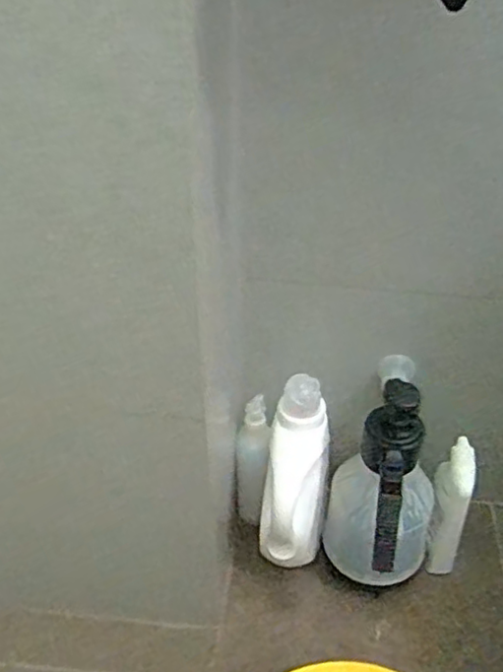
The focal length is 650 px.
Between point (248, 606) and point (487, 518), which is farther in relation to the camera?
point (487, 518)

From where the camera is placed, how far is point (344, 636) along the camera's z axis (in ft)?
2.753

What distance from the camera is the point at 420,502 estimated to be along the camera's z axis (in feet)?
2.633

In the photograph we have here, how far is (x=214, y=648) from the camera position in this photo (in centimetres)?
84.3

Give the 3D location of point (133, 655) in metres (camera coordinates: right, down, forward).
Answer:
(-0.151, 0.413, 0.839)

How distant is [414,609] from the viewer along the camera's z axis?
0.871 metres

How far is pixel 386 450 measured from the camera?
729 millimetres

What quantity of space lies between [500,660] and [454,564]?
13.3cm

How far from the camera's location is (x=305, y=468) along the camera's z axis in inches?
32.23

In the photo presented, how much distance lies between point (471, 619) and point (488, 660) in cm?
5.5

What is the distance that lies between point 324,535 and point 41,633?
0.395 metres

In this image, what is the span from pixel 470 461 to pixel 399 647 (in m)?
0.273

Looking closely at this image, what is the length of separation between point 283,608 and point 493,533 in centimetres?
33.9

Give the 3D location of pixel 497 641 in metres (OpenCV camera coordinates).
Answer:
(0.334, 0.415, 0.844)

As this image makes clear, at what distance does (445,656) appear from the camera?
0.830 m

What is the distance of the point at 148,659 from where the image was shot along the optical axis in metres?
0.827

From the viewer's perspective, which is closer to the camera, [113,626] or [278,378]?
[113,626]

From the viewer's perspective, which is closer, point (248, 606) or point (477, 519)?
point (248, 606)

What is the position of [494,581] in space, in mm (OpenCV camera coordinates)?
(349, 353, 896)

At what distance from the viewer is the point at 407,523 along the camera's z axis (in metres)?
0.793

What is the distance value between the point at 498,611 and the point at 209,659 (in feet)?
1.318
